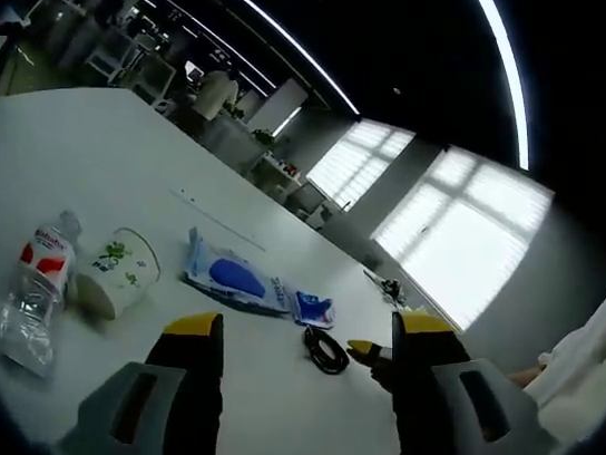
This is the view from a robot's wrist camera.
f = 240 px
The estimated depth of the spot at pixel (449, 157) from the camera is 271.6 centimetres.
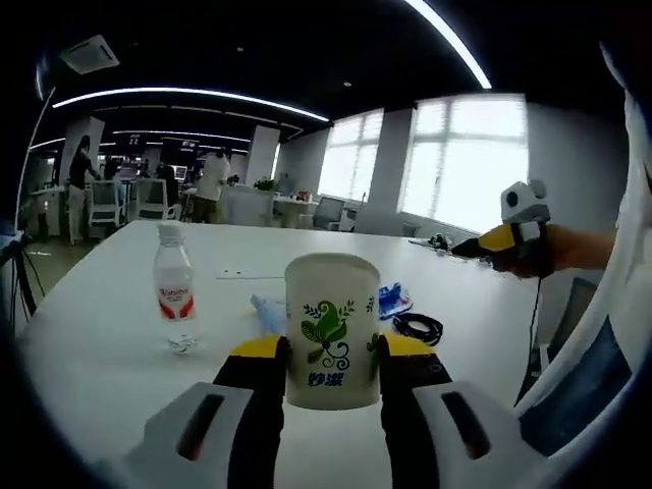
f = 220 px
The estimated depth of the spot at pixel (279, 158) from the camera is 643.4 centimetres.
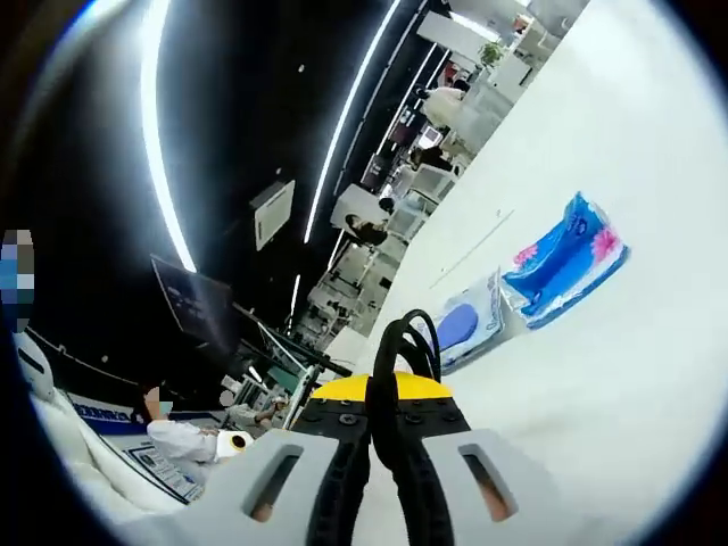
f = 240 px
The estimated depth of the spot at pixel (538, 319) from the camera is 18.8 centimetres.
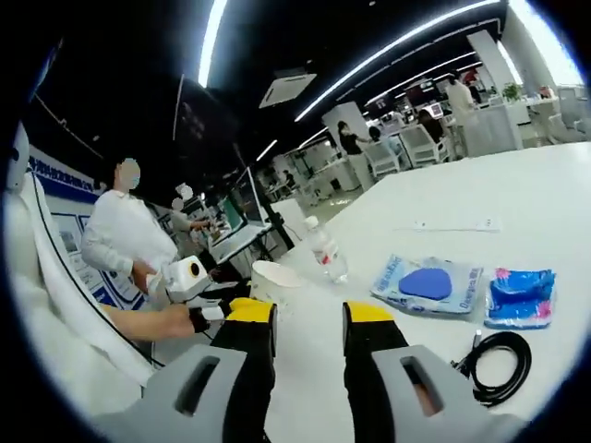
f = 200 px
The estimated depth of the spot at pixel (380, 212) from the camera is 72.5 centimetres.
